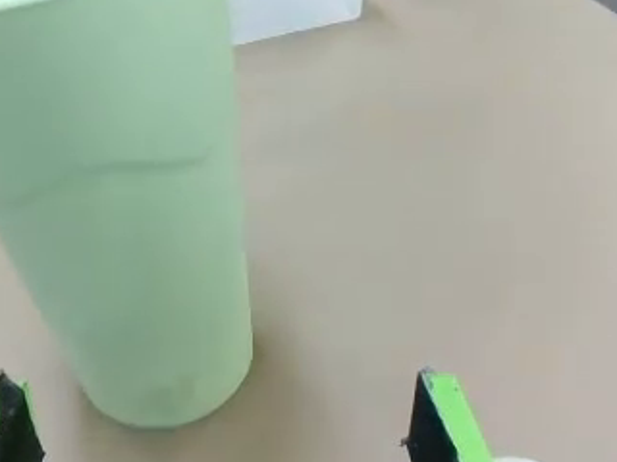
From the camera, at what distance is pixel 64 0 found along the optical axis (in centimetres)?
12.1

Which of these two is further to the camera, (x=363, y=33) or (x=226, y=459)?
(x=363, y=33)

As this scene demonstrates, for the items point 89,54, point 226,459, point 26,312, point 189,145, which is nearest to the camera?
point 89,54

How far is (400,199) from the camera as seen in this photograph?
317 mm

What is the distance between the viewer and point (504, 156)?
33.5 cm

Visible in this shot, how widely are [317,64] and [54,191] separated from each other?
0.28 meters

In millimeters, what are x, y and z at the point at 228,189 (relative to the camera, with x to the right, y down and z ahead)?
(-22, -11, 188)

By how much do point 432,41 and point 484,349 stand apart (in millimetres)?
238

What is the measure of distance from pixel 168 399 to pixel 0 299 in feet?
0.36

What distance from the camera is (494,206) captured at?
0.31 meters

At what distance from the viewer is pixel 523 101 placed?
0.37 m

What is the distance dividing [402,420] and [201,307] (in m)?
0.08

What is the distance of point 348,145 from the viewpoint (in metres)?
0.35

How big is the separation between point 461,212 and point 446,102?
0.09m

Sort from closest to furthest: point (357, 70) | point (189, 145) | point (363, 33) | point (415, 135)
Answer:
point (189, 145) < point (415, 135) < point (357, 70) < point (363, 33)

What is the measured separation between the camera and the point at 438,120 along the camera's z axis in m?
0.36

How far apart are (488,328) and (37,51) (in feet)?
0.64

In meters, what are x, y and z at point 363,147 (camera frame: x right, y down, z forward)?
(0.028, -0.042, 0.348)

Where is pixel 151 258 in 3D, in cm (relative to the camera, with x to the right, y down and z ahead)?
(-4.0, 0.7, 17.6)

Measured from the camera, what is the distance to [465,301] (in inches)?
10.60

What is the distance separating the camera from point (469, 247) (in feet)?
0.95

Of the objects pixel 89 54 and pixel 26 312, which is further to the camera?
pixel 26 312
